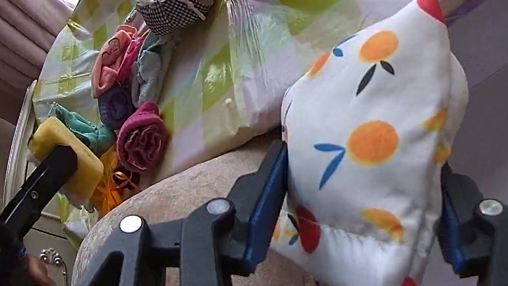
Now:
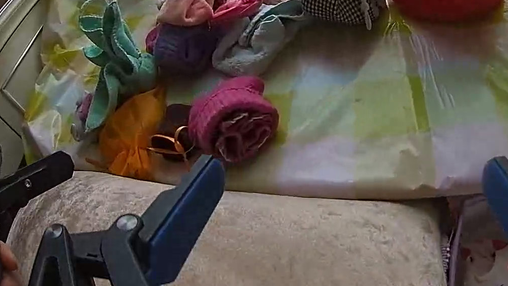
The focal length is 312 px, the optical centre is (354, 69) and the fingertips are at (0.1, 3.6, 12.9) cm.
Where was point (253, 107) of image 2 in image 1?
[139, 123]
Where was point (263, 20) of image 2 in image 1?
[140, 58]
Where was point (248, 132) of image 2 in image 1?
[146, 143]
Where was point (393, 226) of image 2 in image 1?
[221, 169]
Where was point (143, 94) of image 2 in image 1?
[105, 153]
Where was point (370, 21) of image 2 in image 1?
[201, 12]
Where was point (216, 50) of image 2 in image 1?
[132, 97]
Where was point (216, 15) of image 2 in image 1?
[118, 73]
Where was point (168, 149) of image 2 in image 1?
[123, 181]
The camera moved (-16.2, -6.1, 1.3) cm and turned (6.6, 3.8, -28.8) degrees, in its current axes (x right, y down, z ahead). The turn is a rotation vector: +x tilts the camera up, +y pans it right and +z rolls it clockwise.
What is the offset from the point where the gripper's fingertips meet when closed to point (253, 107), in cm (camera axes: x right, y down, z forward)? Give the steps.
Same point in image 1: (139, 123)
Lens distortion: too large to triangulate
Estimated depth ≈ 22.3 cm
Right of the camera ≈ -7.5 cm
Down from the camera ≈ 2.8 cm
From the fingertips = (right, down, depth) - fingertips = (-7.5, 2.8, 22.3) - (0.1, 3.6, 12.9) = (-7.6, -0.8, 9.4) cm
Is that point where the fingertips would close? no
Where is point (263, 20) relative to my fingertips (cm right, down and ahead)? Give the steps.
Same point in image 1: (140, 58)
Lens distortion: too large to triangulate
Estimated depth ≈ 29.3 cm
Right of the camera ≈ -8.8 cm
Down from the camera ≈ -4.8 cm
From the fingertips = (right, down, depth) - fingertips = (-8.8, -4.8, 29.3) - (0.1, 3.6, 12.9) = (-8.9, -8.4, 16.4) cm
Is that point where the fingertips would close? no
